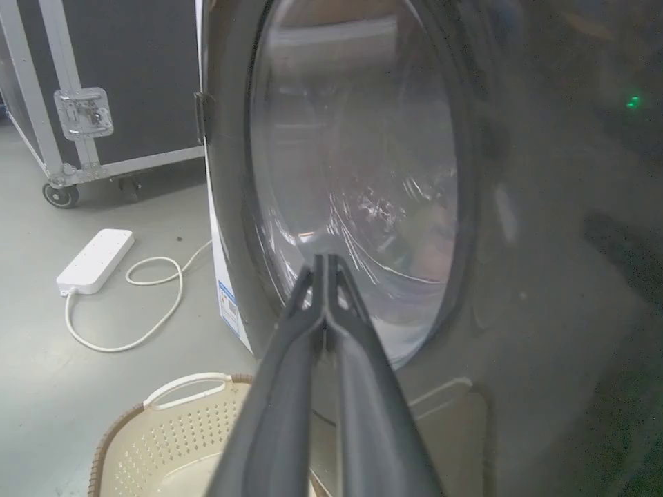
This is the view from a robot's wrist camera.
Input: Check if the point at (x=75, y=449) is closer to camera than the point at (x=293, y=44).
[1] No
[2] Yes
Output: [1]
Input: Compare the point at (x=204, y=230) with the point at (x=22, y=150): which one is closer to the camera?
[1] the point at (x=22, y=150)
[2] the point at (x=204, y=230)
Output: [2]
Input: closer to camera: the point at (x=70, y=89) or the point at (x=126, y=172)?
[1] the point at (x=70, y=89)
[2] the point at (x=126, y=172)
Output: [1]
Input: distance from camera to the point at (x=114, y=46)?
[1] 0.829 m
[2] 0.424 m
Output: [1]
